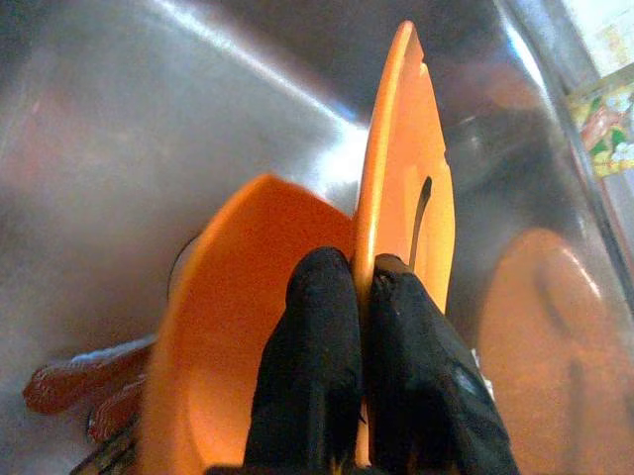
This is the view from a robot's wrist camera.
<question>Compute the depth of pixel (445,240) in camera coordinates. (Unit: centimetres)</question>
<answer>25.3 centimetres</answer>
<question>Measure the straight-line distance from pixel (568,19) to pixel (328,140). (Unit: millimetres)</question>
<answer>238 millimetres</answer>
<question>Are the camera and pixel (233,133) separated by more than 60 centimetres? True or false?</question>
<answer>false</answer>
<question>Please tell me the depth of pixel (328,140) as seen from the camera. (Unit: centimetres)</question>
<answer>32.4 centimetres</answer>
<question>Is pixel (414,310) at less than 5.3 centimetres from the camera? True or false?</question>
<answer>false</answer>
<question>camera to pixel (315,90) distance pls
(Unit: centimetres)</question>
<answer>30.8 centimetres</answer>
